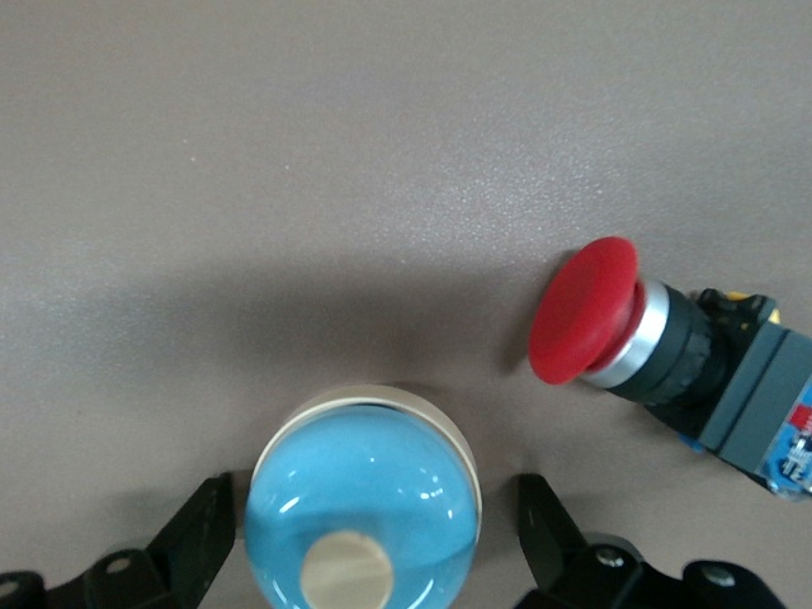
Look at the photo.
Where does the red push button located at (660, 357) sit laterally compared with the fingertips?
Maybe 6.5cm to the right.
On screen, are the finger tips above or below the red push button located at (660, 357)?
In the frame, the finger tips are below the red push button located at (660, 357).
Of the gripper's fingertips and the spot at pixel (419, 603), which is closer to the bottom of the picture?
The spot at pixel (419, 603) is closer to the bottom edge than the gripper's fingertips.
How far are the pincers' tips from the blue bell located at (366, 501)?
It's 5.8cm.
